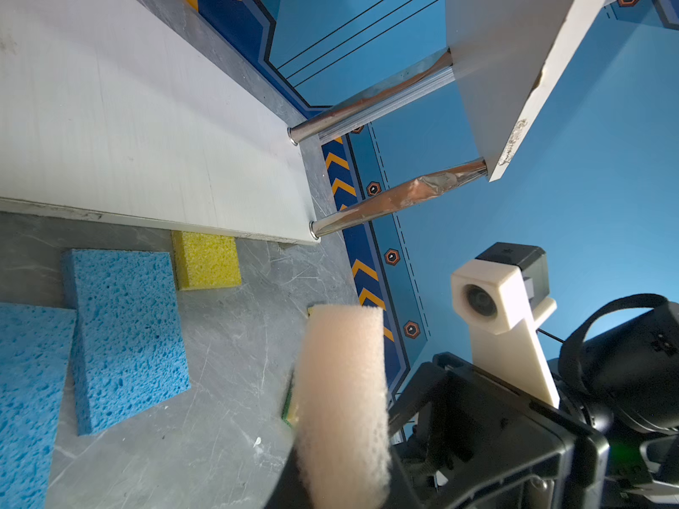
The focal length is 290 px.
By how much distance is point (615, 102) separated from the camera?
0.642m

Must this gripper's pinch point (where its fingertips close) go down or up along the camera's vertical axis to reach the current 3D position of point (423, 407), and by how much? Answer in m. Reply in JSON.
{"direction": "down", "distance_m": 0.043}

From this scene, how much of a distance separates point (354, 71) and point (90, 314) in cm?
72.1

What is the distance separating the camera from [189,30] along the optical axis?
43.3cm

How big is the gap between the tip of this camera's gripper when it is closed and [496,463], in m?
0.091

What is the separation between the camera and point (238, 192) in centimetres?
31.7

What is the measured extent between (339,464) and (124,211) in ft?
0.697

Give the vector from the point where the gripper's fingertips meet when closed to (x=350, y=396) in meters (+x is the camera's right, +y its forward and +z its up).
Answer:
(0.003, -0.018, 0.014)

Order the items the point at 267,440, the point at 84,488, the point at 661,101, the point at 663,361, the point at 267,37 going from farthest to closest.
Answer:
the point at 661,101, the point at 267,37, the point at 267,440, the point at 84,488, the point at 663,361

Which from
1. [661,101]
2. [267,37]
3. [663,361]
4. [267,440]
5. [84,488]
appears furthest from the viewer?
[661,101]

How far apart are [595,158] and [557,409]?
2.445ft

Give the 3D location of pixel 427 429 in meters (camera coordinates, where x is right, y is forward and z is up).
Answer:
(0.057, 0.186, -0.106)

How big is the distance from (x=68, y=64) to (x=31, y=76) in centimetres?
2.9

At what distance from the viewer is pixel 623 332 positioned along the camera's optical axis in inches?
7.19

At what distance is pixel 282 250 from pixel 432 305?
0.475 m

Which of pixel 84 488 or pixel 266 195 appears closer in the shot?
pixel 84 488

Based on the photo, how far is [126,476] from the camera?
0.710 ft

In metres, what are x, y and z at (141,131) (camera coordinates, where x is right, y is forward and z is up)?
(-0.157, 0.227, 0.092)

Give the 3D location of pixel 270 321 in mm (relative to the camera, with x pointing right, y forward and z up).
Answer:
(-100, 414, -90)

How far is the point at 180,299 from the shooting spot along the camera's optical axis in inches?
11.52

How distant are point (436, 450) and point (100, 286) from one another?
264mm

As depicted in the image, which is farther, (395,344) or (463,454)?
(395,344)

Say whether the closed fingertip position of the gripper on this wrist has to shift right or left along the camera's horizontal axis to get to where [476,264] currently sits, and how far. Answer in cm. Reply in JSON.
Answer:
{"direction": "right", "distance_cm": 7.8}

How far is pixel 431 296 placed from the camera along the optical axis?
0.782m

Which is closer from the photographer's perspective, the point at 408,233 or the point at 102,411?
the point at 102,411

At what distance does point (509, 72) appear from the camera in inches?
7.99

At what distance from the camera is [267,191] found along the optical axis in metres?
0.375
